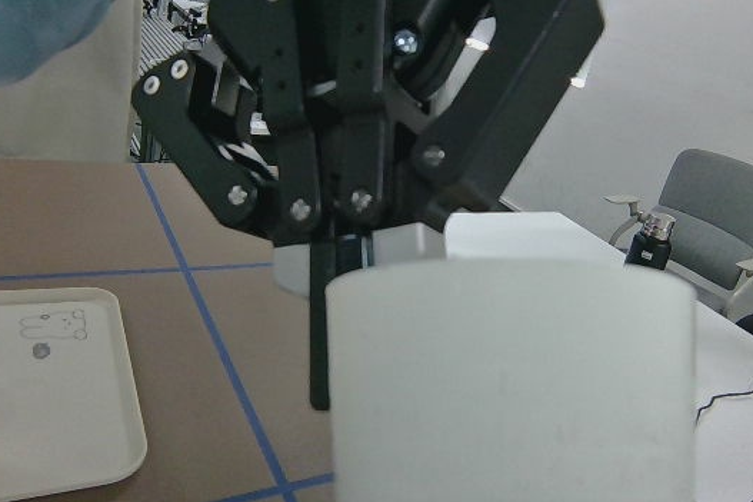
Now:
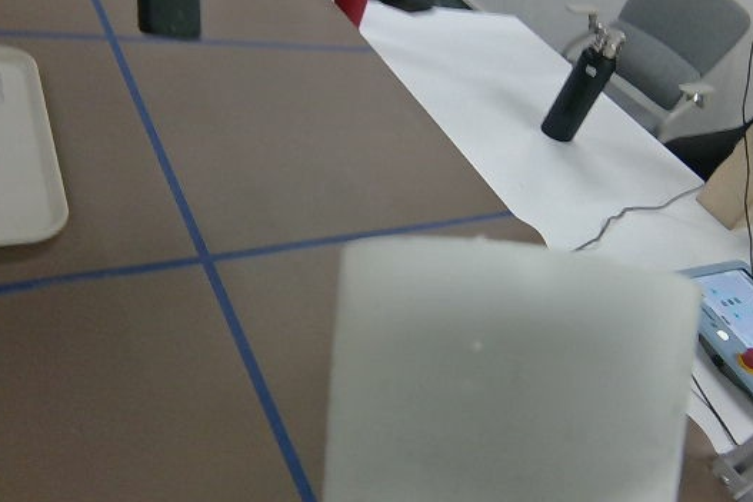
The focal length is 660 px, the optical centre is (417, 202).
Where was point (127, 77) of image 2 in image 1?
[201, 305]
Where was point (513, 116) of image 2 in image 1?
hidden
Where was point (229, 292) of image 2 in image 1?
out of view
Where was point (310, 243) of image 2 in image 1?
hidden
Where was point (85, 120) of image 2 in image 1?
[162, 351]
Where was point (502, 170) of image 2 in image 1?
hidden
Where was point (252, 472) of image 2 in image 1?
out of view
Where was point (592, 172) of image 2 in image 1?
hidden
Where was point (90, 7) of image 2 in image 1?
[166, 243]
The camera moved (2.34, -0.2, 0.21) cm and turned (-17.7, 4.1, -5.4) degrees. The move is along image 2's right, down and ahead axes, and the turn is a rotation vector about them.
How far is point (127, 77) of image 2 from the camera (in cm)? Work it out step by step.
In image 1: (201, 305)
Lens distortion: small
Without the rotation = (201, 305) rotated by (17.7, -4.1, 5.4) degrees = (147, 76)
Disparity in x = 147 - 127 = 20 px
Pixels from centre = 147 - 417 = -270 px
Depth = (focal length · move right - pixels from centre · move ahead) / disparity = (660 · 2.34 - (-270) · 0.21) / 20 = (1544.4 - (-56.7)) / 20 = 1601.1 / 20 = 80.1 cm
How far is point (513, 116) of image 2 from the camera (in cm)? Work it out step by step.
In image 1: hidden, so can't triangulate
Depth ≈ 131.1 cm
